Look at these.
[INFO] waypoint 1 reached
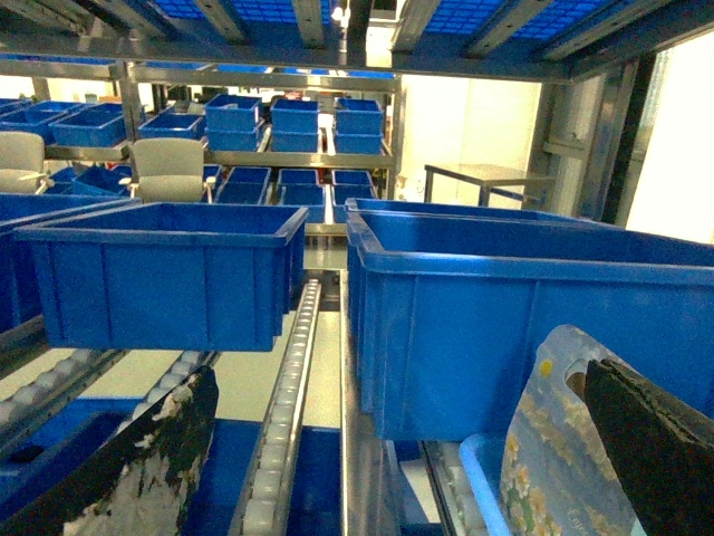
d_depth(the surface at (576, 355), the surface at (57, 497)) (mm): 222
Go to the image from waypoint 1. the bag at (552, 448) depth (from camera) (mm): 282
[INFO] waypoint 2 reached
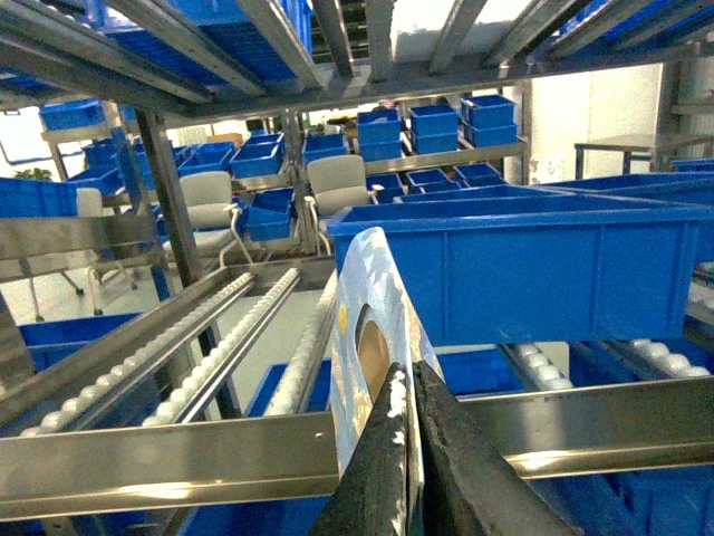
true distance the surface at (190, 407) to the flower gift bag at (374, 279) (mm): 558
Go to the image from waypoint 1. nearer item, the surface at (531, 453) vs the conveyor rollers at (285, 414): surface at (531, 453)
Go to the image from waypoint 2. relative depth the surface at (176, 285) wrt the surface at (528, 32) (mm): 391
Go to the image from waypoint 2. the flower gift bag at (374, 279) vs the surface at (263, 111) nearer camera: flower gift bag at (374, 279)
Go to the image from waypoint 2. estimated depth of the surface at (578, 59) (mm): 1163
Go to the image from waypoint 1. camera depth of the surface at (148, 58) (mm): 871
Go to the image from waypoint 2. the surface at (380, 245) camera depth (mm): 144
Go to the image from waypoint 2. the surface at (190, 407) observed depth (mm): 611
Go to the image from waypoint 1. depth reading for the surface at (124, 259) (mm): 585
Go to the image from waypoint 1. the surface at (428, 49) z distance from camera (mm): 884
